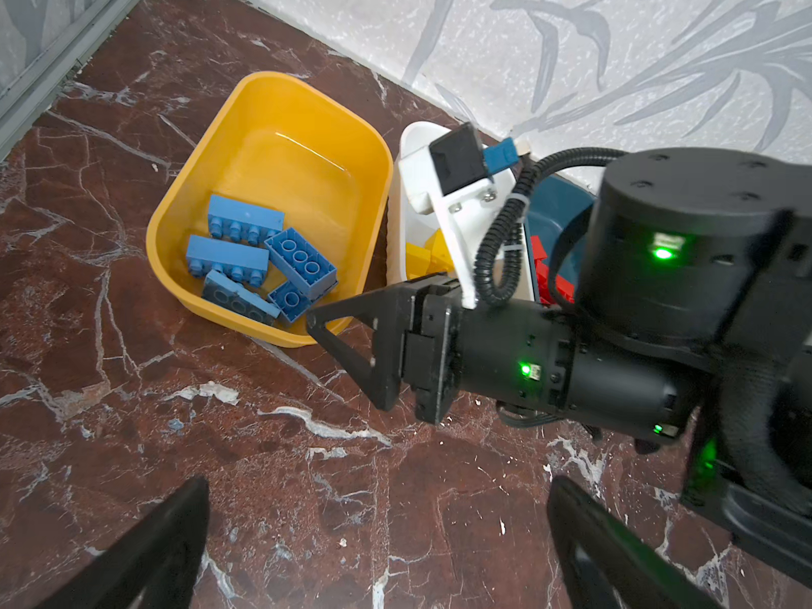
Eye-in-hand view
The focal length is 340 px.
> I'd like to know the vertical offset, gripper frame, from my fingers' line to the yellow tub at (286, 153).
5.6 cm up.
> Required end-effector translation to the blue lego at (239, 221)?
12.1 cm to the left, 1.1 cm up, 24.8 cm forward.
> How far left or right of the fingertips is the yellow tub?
9.9 cm to the left.
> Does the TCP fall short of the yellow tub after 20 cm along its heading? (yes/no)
Yes.
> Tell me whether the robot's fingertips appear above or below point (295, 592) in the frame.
Above.
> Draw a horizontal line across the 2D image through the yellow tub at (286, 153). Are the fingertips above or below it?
Below.
